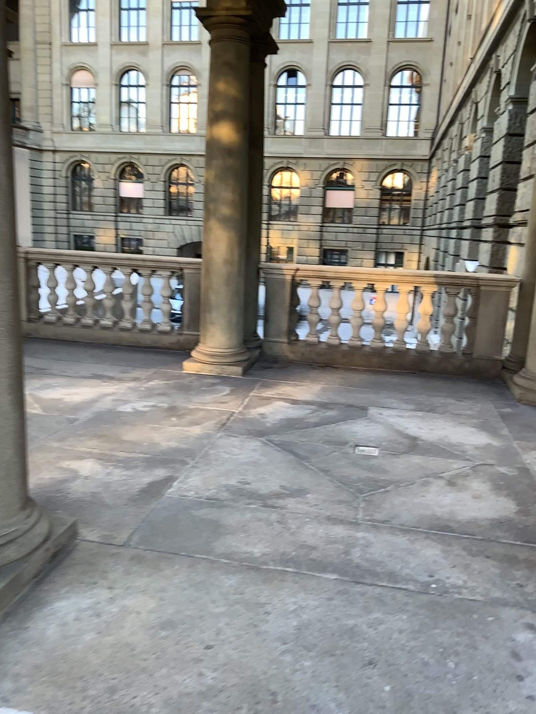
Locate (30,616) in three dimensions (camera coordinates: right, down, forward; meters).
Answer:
(-0.83, 0.94, 2.08)

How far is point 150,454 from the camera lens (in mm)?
3559

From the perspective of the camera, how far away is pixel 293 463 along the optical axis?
3.54m

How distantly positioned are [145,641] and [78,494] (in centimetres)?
119

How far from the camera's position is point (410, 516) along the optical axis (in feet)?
9.57

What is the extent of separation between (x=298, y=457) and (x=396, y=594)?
1.41 m

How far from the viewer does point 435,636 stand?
6.72ft

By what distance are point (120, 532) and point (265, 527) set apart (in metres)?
0.66

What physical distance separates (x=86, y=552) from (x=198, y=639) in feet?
2.38

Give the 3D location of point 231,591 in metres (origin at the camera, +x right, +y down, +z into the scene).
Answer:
(-0.13, 0.93, 2.27)

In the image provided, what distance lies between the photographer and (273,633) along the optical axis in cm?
204

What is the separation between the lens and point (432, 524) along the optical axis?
2840 millimetres

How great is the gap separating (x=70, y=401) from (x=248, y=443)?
4.96 ft

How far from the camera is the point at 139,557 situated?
2.46 meters

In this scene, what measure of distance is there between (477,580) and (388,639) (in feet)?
1.89

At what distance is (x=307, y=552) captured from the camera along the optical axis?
8.39 ft

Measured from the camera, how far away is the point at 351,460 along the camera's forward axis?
11.9 feet

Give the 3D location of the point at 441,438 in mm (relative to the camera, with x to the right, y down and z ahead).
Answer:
(1192, 608, 4055)
